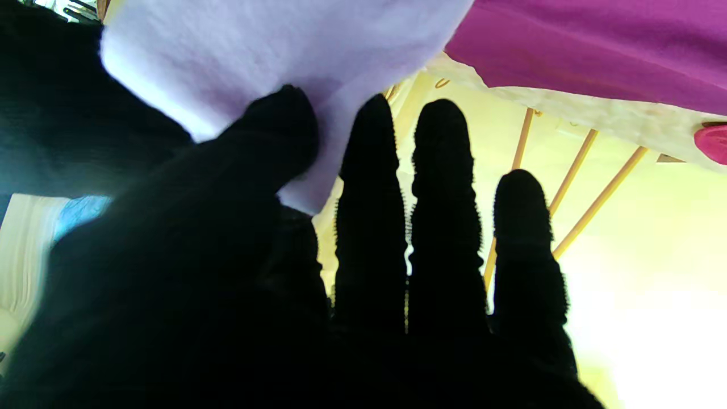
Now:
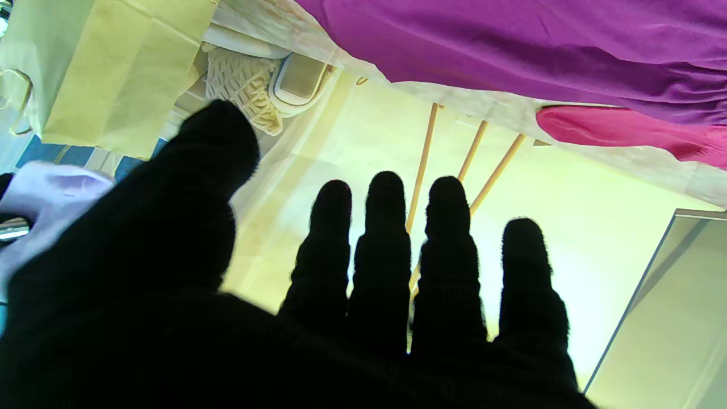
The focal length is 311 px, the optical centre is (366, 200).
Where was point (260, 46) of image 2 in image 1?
hidden
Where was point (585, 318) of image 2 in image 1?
[720, 371]
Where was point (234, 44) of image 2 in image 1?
hidden
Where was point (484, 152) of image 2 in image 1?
[591, 167]
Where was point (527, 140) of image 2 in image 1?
[650, 155]
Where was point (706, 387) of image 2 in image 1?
out of view
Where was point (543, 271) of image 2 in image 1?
on the gripper
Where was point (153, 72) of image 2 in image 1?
hidden
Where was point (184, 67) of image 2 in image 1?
hidden
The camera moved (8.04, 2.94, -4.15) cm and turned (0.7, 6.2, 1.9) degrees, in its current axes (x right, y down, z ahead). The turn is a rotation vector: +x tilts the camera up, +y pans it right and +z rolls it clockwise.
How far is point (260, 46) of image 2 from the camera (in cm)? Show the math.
Match in image 1: hidden, so can't triangulate
Depth by eye ≈ 67.7 cm
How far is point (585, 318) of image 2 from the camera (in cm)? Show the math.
Match in image 1: (720, 371)
Lens distortion: too large to triangulate
Depth by eye ≈ 46.2 cm
